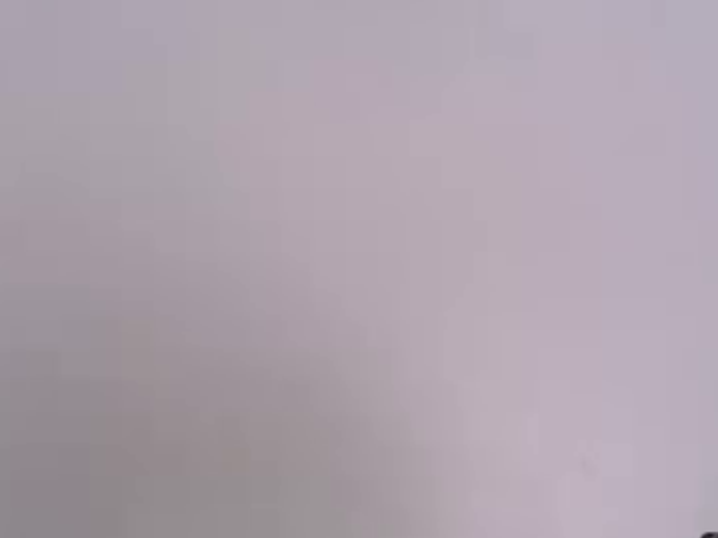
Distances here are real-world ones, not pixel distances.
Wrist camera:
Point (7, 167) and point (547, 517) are 20.0 centimeters apart.
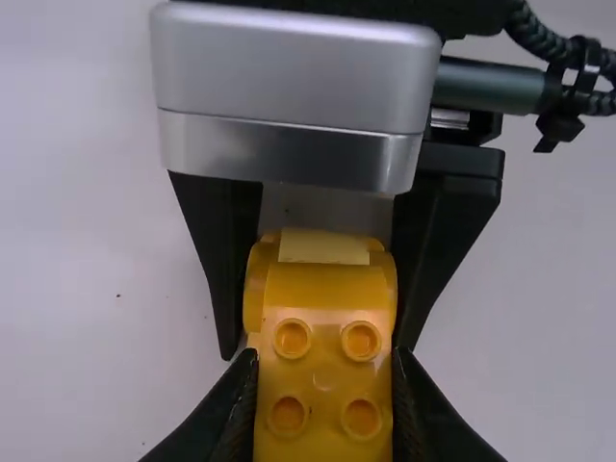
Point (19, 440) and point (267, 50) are 16.9 centimeters apart.
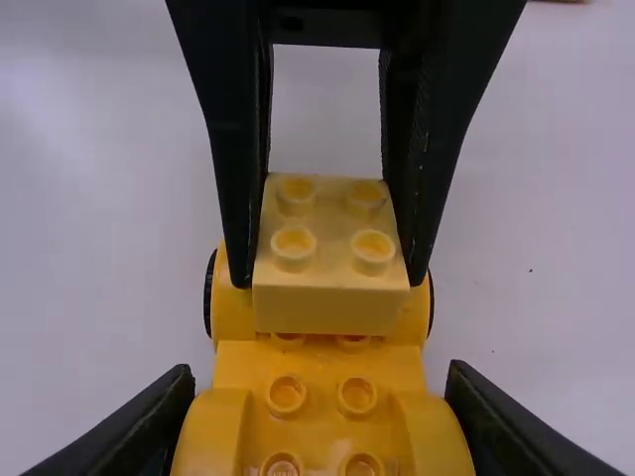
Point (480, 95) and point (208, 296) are 7.9 centimeters apart.
